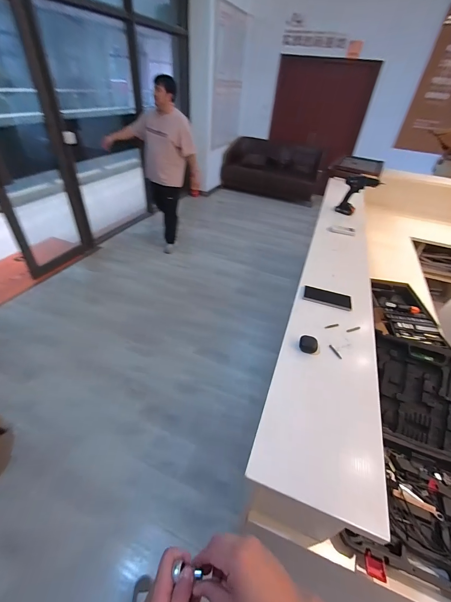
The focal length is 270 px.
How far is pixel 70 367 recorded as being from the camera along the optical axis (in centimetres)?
165.7

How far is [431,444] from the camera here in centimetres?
87.9

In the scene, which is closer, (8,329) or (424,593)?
(424,593)

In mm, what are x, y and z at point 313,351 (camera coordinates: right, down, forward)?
(240, 137, 740)

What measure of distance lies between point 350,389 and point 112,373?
1.478 meters

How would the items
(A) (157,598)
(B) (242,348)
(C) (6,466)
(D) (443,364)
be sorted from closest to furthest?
(A) (157,598) < (D) (443,364) < (C) (6,466) < (B) (242,348)

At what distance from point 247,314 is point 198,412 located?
797mm

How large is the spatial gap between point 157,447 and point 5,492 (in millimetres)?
728

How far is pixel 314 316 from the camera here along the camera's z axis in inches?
33.57

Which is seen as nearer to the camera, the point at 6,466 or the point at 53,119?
the point at 6,466

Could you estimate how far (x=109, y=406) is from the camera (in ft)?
5.365

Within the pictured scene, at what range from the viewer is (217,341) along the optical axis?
6.774 feet

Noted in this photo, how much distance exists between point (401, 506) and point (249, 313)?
4.892 ft

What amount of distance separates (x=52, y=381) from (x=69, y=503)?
2.089ft

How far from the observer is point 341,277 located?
108.2 centimetres

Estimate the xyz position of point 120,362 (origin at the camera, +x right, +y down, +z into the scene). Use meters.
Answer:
(-0.683, 0.400, 1.751)

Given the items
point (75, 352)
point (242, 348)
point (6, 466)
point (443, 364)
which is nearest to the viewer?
point (443, 364)

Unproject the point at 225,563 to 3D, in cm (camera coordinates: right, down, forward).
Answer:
(0.0, 31.1, 32.1)

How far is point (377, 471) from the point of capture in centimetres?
52.9

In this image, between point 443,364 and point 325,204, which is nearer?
point 443,364

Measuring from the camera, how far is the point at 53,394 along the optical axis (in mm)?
1557

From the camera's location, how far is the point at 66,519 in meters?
1.309

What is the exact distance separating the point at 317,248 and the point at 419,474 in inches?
34.77
